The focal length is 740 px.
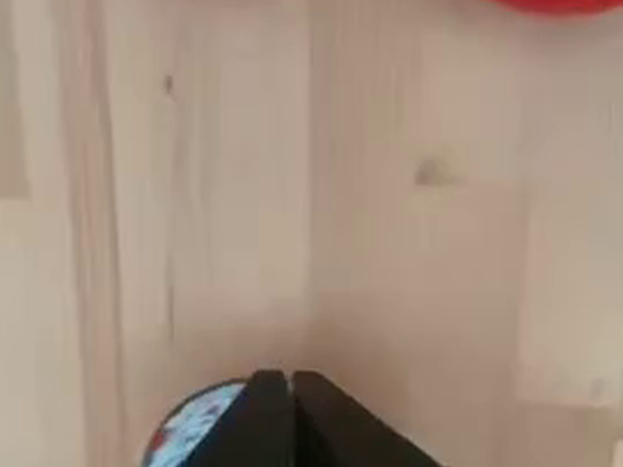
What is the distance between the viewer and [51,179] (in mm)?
360

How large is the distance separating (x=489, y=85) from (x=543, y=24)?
0.102 ft

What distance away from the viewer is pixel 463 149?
336 mm

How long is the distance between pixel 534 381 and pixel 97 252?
216mm

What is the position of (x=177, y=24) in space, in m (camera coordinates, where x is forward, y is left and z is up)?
(0.340, 0.061, 0.094)

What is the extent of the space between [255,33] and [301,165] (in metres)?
0.062

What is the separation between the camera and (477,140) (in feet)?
1.098

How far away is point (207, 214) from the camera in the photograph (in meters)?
0.353

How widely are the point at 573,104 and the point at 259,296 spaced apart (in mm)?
159

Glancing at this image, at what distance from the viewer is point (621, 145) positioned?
0.329 metres

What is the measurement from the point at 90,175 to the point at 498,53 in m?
0.192

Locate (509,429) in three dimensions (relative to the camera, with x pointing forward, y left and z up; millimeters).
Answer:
(354, -92, -92)

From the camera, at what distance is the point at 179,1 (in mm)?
339

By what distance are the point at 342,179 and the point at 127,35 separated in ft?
0.391

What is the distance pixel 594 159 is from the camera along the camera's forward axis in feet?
1.086

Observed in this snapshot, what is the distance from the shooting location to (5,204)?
0.365m

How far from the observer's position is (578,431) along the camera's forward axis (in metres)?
0.351

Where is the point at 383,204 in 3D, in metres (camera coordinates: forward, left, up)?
(0.343, -0.031, 0.012)
